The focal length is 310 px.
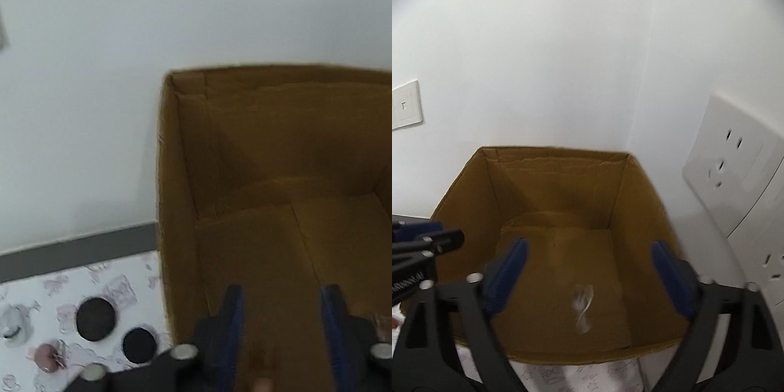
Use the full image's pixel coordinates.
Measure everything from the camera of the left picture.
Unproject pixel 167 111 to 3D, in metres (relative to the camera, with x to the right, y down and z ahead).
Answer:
(-0.023, -0.061, 0.219)

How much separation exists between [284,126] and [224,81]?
0.279ft

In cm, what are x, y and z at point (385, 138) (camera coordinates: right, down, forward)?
(21.5, -7.1, 30.2)

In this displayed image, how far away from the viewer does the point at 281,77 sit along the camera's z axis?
0.246 m

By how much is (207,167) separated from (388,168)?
0.774 feet

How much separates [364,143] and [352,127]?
35mm

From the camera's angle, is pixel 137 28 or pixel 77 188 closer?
pixel 137 28

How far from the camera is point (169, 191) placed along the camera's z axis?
18.9cm

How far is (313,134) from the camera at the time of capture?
0.301m

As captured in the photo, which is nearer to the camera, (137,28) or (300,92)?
(137,28)

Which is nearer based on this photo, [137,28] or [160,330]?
[137,28]

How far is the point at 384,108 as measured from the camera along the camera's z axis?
268mm

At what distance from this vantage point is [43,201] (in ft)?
1.143

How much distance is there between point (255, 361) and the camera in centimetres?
28.0

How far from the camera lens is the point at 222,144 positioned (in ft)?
0.996

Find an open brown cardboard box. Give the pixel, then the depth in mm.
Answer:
(276, 134), 299 mm

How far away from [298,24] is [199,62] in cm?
8.9

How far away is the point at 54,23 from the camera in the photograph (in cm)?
19.2
